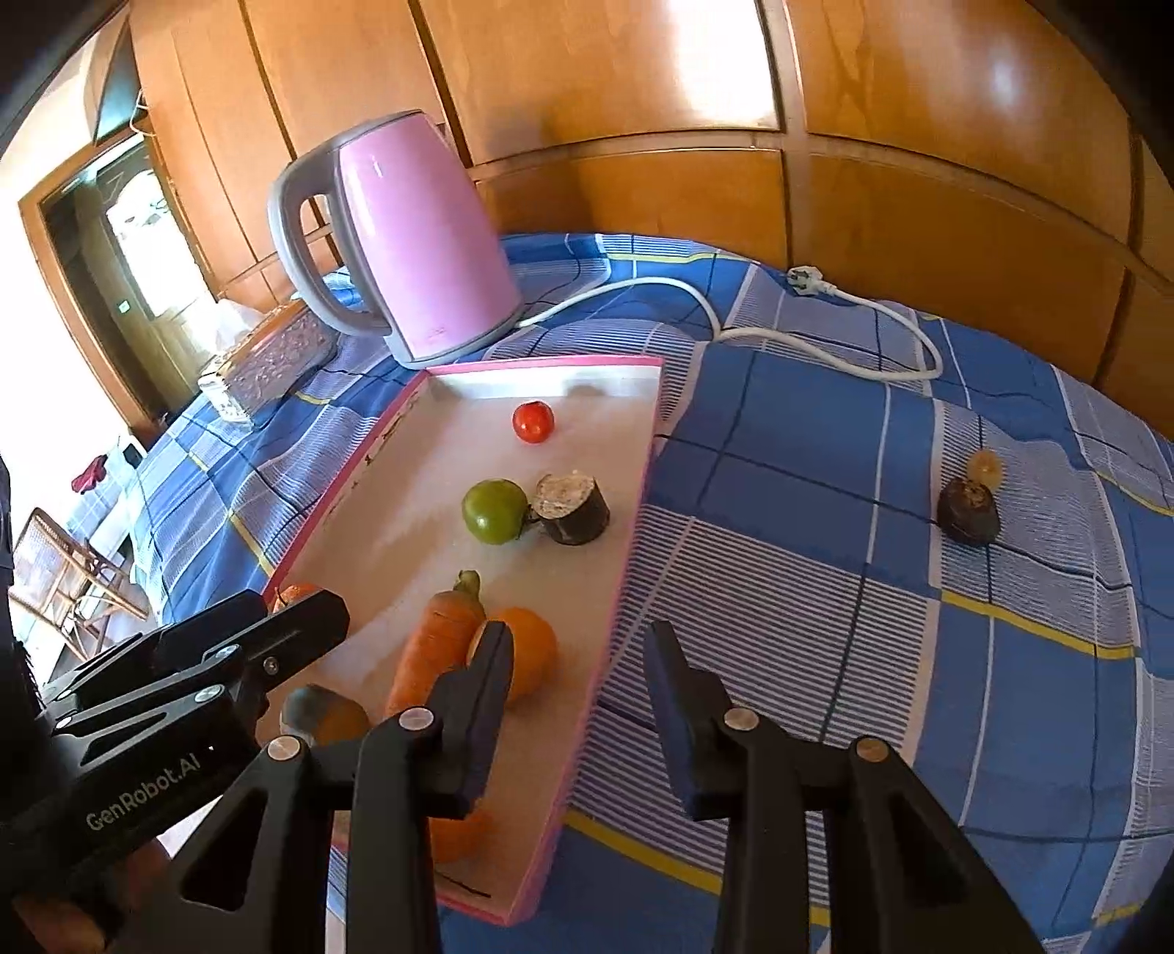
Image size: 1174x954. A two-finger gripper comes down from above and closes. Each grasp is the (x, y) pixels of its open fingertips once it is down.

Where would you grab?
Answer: [[536, 572], [605, 469]]

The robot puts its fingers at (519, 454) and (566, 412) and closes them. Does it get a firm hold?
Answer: Yes

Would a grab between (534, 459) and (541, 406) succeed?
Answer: Yes

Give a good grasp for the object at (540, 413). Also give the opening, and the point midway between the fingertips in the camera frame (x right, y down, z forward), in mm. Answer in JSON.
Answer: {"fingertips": [[512, 453], [559, 408]], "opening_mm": 47, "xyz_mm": [-26, -52, 281]}

